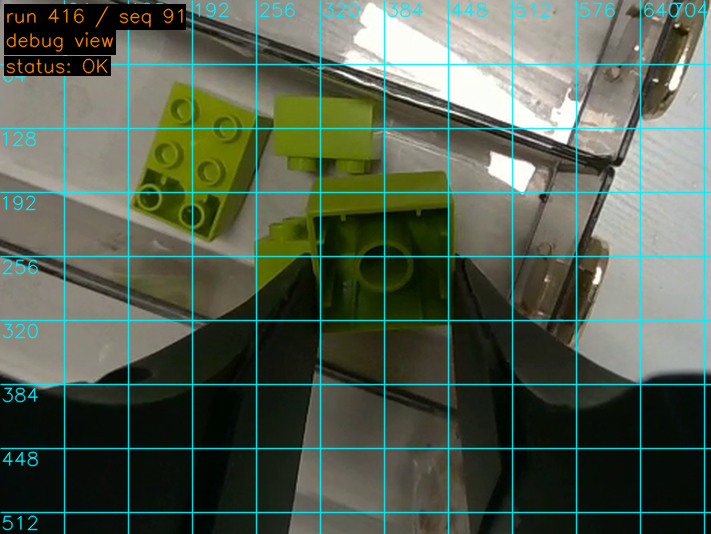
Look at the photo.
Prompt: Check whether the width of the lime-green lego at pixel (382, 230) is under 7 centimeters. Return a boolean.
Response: True

